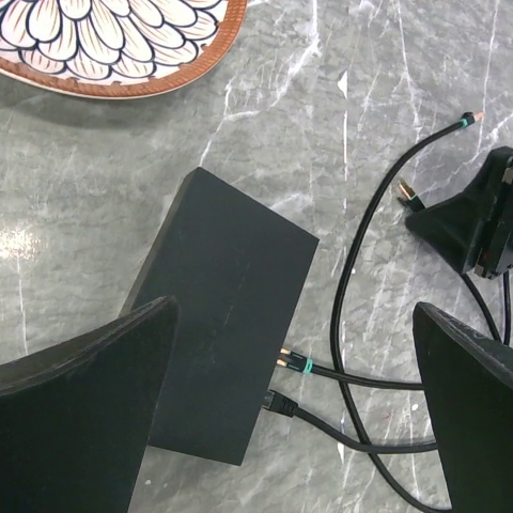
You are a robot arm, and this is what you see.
Prompt: How far ahead of your fingertips is the patterned dish seen at <94, 48>, counting only the way the gripper faces?
Response: 0.163 m.

Prompt: How far must the arm move sideways so the gripper is aligned with the patterned dish seen at <94, 48>?
Response: Left: 0.121 m.

